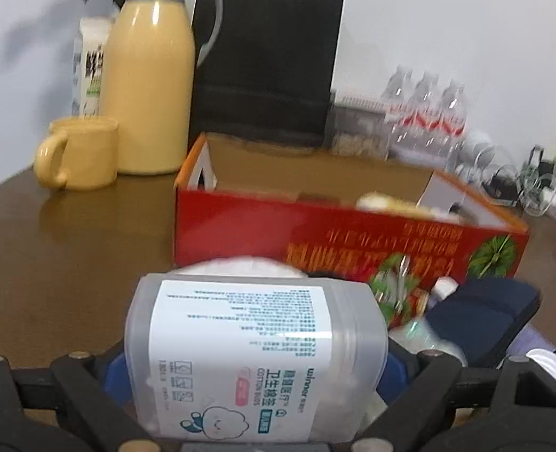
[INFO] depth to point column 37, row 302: 24 cm.
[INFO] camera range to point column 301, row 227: 30 cm.
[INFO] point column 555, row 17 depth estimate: 71 cm.
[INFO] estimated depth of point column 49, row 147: 39 cm.
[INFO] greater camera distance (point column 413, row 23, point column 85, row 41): Point column 413, row 23.
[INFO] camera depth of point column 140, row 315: 10 cm.
